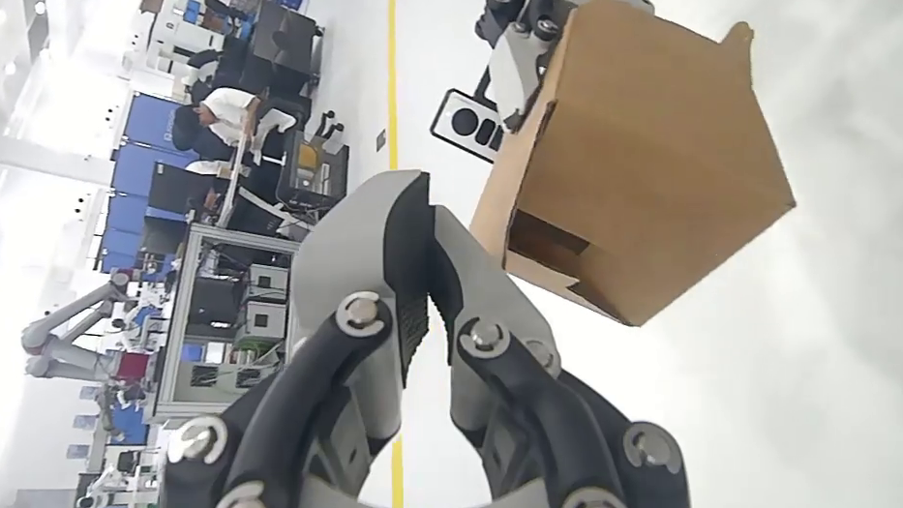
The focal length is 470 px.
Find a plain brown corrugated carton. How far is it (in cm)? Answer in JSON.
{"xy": [643, 167], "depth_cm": 14.3}
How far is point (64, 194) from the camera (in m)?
6.713
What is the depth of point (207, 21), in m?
4.517
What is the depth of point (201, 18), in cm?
449.1
